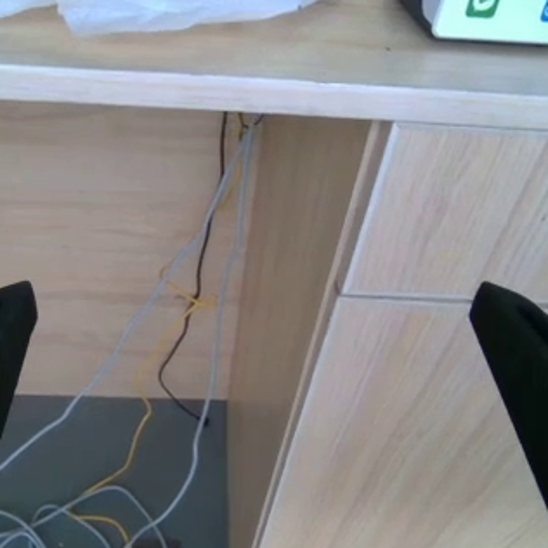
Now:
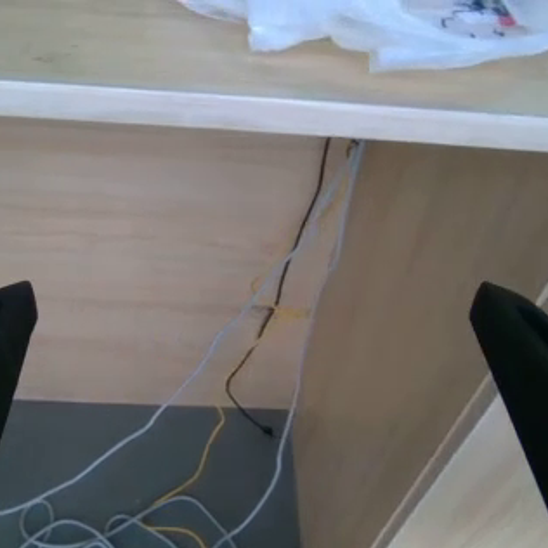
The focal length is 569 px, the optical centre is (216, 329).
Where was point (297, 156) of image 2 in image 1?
[194, 137]
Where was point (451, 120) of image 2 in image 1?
[149, 80]
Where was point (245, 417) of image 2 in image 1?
[179, 407]
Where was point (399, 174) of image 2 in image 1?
[276, 156]
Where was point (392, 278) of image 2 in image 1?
[270, 260]
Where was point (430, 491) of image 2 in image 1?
[288, 471]
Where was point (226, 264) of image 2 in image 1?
[141, 252]
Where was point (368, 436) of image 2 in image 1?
[257, 420]
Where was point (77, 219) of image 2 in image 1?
out of view
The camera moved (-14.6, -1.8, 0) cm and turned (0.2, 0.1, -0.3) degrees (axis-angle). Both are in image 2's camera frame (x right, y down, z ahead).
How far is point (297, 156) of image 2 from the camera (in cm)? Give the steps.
Match in image 1: (194, 137)
Lens distortion: small
Without the rotation = (194, 137) rotated by (-0.2, -0.1, 0.3) degrees = (194, 139)
Parallax in x = 194 - 297 = -103 px
Pixels from centre = 194 - 216 = -22 px
Depth = (focal length * move right - pixels from centre * move ahead) / parallax = (569 * (-14.6) - (-22) * 0) / (-103) = (-8307.4 - 0) / (-103) = -8307.4 / (-103) = 80.7 cm
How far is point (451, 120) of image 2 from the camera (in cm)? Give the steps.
Match in image 1: (149, 80)
Lens distortion: small
Without the rotation = (149, 80) rotated by (-0.2, -0.1, 0.3) degrees = (149, 82)
Parallax in x = 149 - 451 = -302 px
Pixels from centre = 149 - 216 = -67 px
Depth = (focal length * move right - pixels from centre * move ahead) / parallax = (569 * (-14.6) - (-67) * 0) / (-302) = (-8307.4 - 0) / (-302) = -8307.4 / (-302) = 27.5 cm
